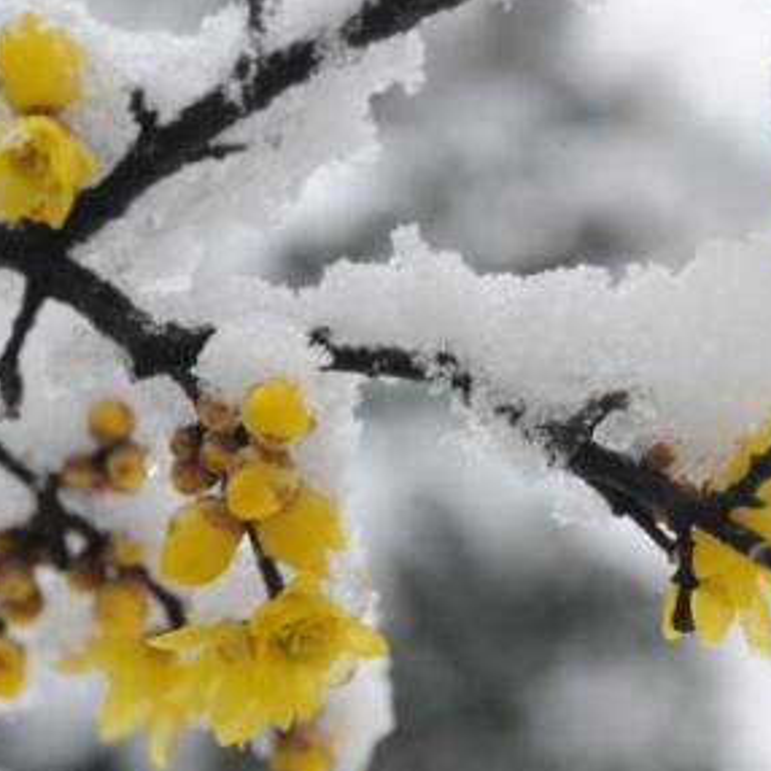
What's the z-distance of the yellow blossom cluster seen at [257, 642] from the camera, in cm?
38.1 centimetres
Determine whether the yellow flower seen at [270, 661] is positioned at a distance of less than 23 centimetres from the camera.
No
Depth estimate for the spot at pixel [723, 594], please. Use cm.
38.0 centimetres
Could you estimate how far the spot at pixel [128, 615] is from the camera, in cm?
45.5 centimetres
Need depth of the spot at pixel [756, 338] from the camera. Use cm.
38.9 centimetres
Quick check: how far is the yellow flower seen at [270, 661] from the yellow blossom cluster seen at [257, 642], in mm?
4 millimetres
